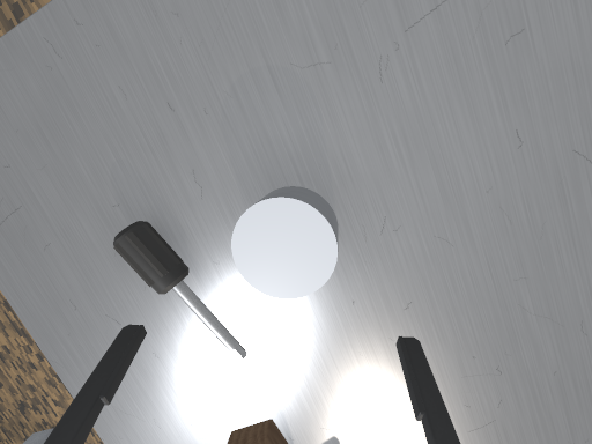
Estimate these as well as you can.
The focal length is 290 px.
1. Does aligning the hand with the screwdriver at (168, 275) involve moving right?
no
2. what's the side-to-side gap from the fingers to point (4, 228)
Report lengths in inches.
8.9 inches left, roughly.
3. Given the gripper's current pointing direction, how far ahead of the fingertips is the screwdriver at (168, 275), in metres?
Still 0.073 metres.
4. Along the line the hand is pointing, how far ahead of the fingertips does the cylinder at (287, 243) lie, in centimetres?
The cylinder at (287, 243): 6.2 centimetres.
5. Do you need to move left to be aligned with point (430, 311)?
no
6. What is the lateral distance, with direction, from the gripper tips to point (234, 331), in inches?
Approximately 1.6 inches left.
